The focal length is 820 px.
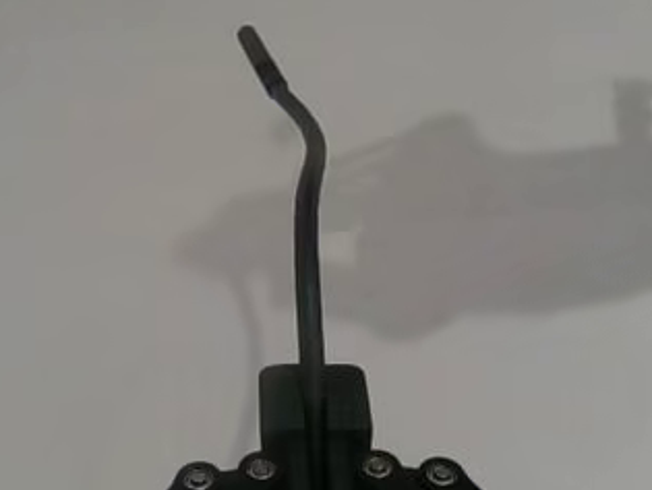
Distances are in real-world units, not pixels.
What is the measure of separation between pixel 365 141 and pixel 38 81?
18.8 cm

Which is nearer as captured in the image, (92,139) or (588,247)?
(588,247)

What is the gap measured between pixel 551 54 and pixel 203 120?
0.163 m

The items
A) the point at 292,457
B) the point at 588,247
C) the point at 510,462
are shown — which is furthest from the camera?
the point at 588,247

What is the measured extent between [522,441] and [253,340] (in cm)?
10.2

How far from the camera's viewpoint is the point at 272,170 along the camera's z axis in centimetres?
36.2

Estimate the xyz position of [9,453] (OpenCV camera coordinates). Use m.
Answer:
(-0.114, 0.075, 0.281)

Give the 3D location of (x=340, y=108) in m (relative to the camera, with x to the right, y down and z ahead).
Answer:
(0.006, -0.062, 0.382)

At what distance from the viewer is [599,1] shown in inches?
16.26

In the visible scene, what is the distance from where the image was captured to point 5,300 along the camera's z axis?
1.092ft

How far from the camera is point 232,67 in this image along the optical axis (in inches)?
16.47

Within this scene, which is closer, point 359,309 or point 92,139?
point 359,309

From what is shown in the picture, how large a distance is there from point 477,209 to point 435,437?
0.346 feet

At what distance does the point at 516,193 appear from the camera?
1.091ft

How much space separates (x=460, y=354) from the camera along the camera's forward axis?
0.282m

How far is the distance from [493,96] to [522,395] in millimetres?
157

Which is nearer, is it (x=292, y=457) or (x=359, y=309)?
(x=292, y=457)

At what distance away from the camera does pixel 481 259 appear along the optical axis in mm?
311

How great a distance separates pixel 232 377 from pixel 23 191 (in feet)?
0.517

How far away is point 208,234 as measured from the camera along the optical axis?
1.114 feet

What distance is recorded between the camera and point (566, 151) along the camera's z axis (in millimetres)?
345

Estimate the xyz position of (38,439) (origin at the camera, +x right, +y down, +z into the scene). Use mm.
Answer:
(-104, 70, 283)

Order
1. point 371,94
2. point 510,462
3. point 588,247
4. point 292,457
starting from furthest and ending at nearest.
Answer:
point 371,94 > point 588,247 > point 510,462 > point 292,457
